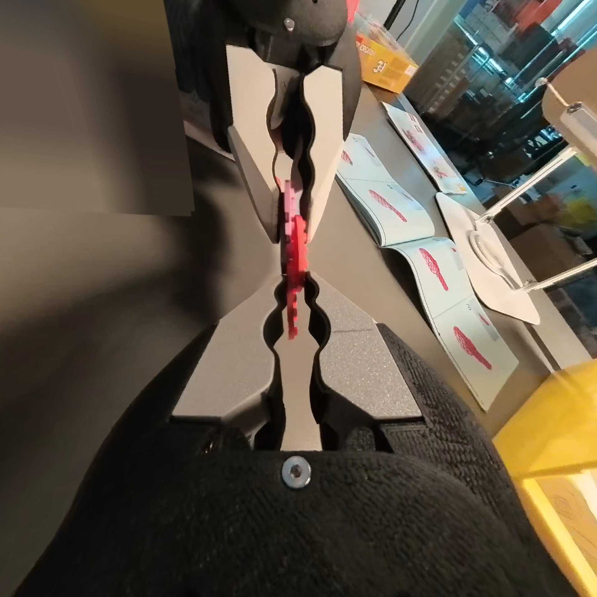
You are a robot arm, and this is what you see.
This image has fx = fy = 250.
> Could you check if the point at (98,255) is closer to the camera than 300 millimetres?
Yes.
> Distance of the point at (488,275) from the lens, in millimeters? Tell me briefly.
374 millimetres from the camera.
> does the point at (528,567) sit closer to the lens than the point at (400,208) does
Yes.
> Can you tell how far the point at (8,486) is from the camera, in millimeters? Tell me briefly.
Looks like 91 millimetres.
